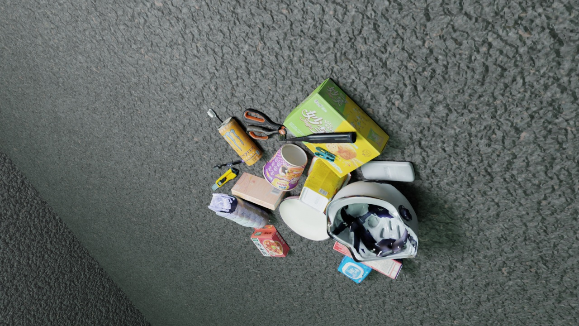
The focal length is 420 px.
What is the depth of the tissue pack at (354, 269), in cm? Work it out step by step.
Edges: (340, 263), (366, 276)
Physical size across the line of sight ≈ 9.9 cm
Apparent size = √((366 - 340)² + (276 - 263)²) = 29 px
Distance from the camera = focal length × physical size / apparent size = 420 × 9.9 / 29 = 143.4 cm
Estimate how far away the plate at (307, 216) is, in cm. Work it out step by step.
Edges: (279, 204), (329, 237)
Physical size across the line of sight ≈ 19.1 cm
Apparent size = √((329 - 279)² + (237 - 204)²) = 60 px
Distance from the camera = focal length × physical size / apparent size = 420 × 19.1 / 60 = 133.7 cm
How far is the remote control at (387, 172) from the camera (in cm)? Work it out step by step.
Edges: (360, 169), (414, 172)
Physical size across the line of sight ≈ 13.6 cm
Apparent size = √((414 - 360)² + (172 - 169)²) = 54 px
Distance from the camera = focal length × physical size / apparent size = 420 × 13.6 / 54 = 105.8 cm
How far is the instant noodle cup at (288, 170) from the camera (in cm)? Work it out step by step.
Edges: (303, 149), (272, 185)
Physical size across the line of sight ≈ 13.2 cm
Apparent size = √((303 - 272)² + (185 - 149)²) = 48 px
Distance from the camera = focal length × physical size / apparent size = 420 × 13.2 / 48 = 115.5 cm
